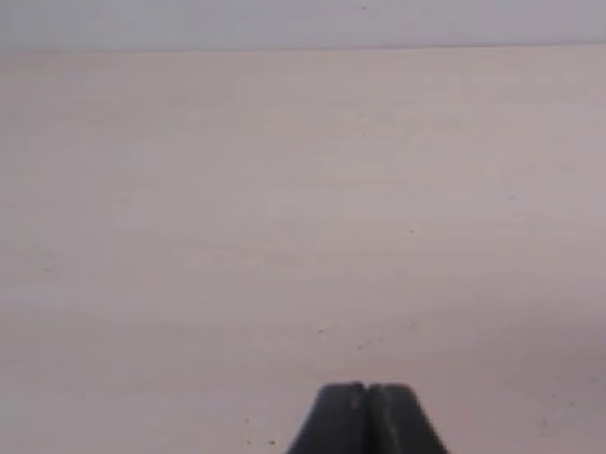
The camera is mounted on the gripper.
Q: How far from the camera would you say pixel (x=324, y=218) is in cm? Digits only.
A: 47
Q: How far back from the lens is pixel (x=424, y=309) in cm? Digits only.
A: 39
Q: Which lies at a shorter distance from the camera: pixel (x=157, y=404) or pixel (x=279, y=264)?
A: pixel (x=157, y=404)
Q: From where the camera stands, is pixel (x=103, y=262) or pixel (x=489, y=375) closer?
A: pixel (x=489, y=375)
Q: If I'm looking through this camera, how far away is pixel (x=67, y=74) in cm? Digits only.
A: 66
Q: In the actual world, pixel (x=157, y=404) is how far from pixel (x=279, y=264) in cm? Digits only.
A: 11
